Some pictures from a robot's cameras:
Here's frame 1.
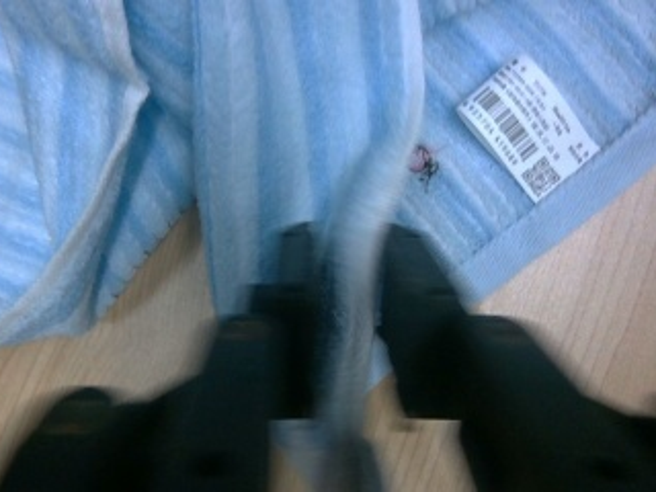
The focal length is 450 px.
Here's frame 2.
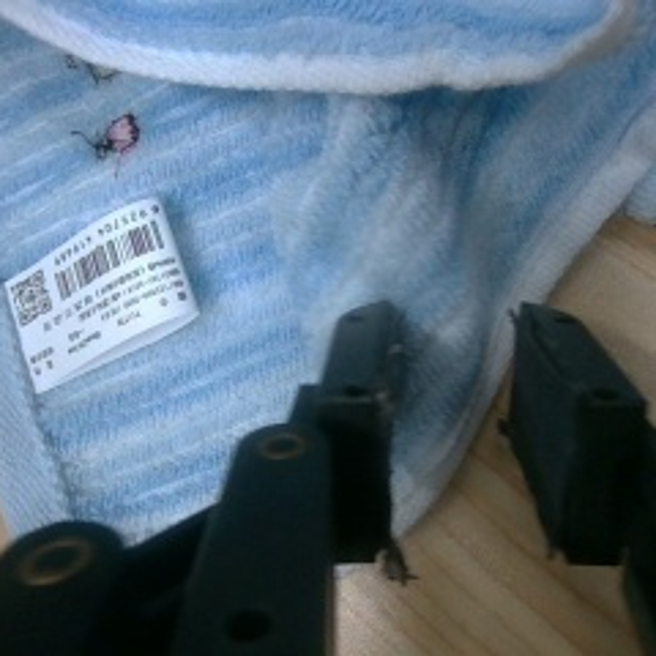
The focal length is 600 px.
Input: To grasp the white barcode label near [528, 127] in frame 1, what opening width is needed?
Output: 1.1 inches
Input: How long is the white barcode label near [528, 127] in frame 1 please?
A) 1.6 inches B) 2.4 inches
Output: A)
